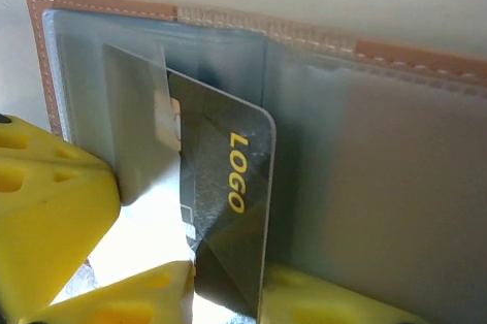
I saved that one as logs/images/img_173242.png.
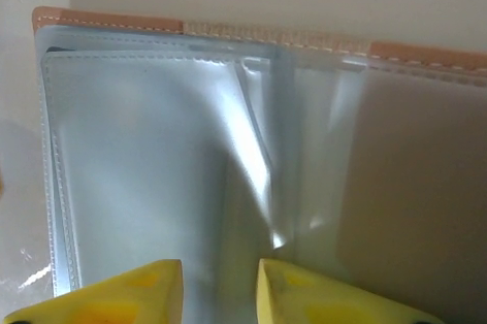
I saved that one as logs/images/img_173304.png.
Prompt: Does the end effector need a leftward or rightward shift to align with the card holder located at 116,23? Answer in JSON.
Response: {"estimate": "left"}

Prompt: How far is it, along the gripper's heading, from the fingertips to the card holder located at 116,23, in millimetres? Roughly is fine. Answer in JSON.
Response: {"estimate_mm": 41}

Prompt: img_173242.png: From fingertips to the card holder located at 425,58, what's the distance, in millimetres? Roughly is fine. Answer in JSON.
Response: {"estimate_mm": 64}

